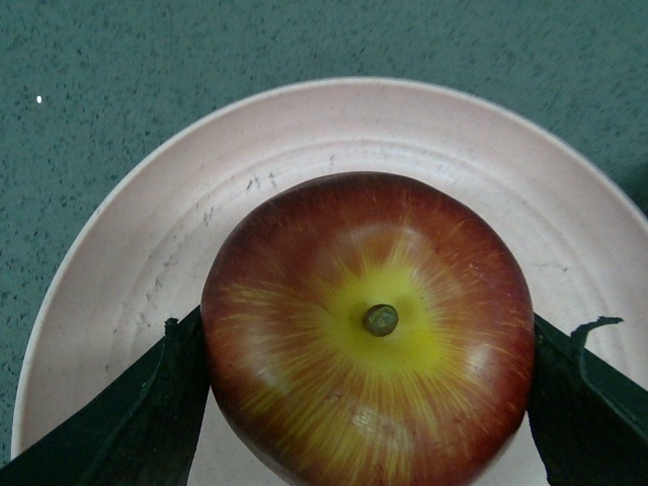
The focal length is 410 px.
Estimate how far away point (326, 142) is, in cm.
16.6
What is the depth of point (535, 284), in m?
0.159
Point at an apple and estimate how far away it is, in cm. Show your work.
Pixel: (366, 304)
Opposite edges: (204, 329), (533, 329)
Span in the image = 533 − 204 = 329 px
True span ≈ 6.7 cm
Depth = focal length × true span ÷ span in the image = 410 × 6.7 ÷ 329 = 8.3 cm
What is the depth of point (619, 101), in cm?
20.5
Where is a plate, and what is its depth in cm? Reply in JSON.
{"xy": [136, 265], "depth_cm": 14.4}
